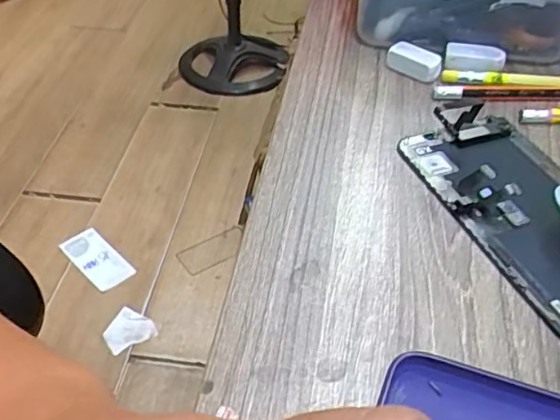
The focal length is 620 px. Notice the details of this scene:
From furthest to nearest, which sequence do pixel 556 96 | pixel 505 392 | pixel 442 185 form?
1. pixel 556 96
2. pixel 442 185
3. pixel 505 392

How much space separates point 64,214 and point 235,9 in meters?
0.741

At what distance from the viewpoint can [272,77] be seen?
5.321 feet

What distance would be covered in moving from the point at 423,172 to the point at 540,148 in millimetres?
64

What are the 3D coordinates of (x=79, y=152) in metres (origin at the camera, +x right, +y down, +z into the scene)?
(-0.467, -0.133, 1.431)

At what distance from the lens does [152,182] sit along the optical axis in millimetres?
1418

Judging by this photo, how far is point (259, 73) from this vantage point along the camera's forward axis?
1645mm

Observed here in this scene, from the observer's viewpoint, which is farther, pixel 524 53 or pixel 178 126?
pixel 178 126

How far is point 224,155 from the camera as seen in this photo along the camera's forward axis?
1468 mm

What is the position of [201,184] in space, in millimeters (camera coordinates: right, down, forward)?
(-177, -57, 1388)

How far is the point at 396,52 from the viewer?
14.47 inches

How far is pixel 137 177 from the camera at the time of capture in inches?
57.42

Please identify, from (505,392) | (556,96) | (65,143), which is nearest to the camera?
(505,392)

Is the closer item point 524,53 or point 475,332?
point 475,332

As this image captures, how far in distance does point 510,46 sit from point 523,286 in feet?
0.592

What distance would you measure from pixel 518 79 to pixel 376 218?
0.140m

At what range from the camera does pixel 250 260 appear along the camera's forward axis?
262mm

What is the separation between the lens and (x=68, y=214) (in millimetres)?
1375

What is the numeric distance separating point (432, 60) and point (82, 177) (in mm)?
1150

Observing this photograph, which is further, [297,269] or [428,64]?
[428,64]

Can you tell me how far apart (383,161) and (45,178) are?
1.221m

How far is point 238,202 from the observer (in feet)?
4.266

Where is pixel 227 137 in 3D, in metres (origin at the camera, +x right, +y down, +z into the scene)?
(-0.133, -0.181, 1.543)
